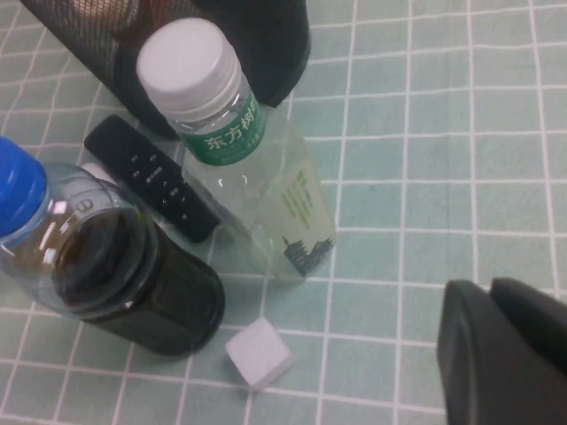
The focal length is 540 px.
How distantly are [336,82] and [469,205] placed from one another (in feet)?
0.527

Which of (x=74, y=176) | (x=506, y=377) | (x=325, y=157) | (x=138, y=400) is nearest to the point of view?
(x=506, y=377)

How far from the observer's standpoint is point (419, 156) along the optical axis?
41.9 centimetres

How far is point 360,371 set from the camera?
363 mm

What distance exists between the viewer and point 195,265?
0.361 meters

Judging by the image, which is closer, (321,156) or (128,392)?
(128,392)

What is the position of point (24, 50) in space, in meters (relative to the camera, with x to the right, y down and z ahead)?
(-0.275, -0.186, 0.579)

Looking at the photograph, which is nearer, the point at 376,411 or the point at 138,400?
the point at 376,411

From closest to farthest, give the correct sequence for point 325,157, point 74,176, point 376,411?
point 74,176
point 376,411
point 325,157

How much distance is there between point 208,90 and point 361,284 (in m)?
0.219

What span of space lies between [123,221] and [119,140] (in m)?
0.224

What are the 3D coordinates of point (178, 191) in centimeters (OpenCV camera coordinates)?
(-8.4, -2.6, 43.9)

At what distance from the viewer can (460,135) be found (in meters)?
0.418

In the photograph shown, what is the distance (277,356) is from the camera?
34.9cm

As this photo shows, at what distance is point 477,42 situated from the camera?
450 millimetres

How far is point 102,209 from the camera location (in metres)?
0.256

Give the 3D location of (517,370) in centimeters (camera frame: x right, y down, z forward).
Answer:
(3.5, 2.2, 8.0)

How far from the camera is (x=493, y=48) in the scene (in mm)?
444

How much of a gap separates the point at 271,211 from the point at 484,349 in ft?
0.687

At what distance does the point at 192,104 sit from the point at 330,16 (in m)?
0.336

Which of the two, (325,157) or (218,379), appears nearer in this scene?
(218,379)

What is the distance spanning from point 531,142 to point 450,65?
9.5 cm

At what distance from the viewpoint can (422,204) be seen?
40.2 centimetres
